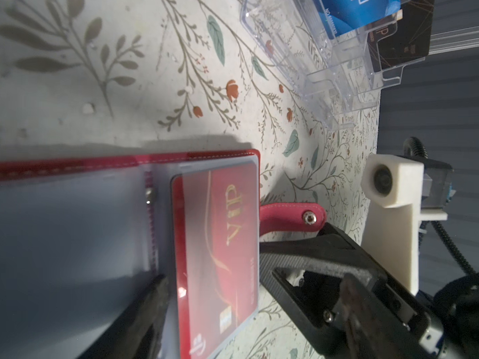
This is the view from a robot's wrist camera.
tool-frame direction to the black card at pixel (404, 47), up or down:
up
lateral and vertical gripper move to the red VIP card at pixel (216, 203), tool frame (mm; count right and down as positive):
[-18, -22]
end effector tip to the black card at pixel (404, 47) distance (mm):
259
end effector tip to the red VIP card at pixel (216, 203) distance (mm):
37
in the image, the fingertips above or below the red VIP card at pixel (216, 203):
below
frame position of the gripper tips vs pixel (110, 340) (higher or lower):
higher
